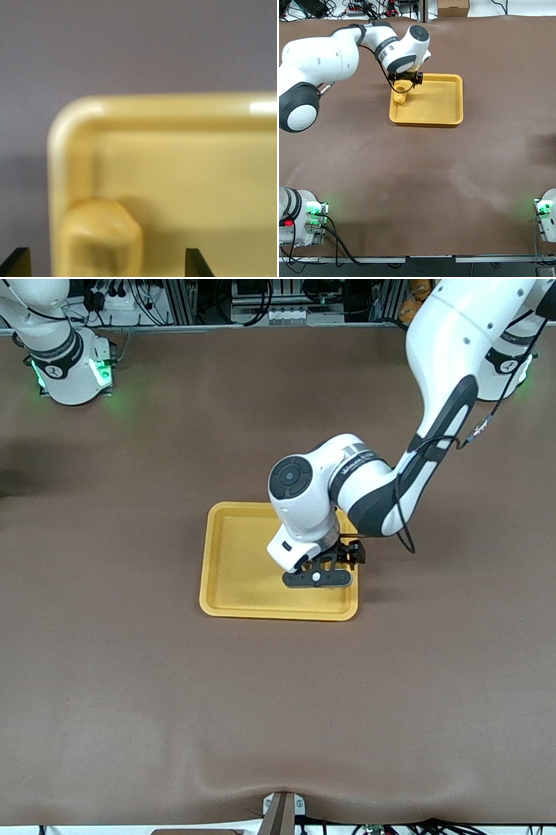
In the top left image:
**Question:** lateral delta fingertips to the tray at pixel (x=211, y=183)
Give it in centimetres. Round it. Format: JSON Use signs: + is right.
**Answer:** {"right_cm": 8}

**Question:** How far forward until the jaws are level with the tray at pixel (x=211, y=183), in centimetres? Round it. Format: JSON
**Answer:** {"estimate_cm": 5}

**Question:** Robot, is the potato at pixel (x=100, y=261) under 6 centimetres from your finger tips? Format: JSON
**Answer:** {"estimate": true}

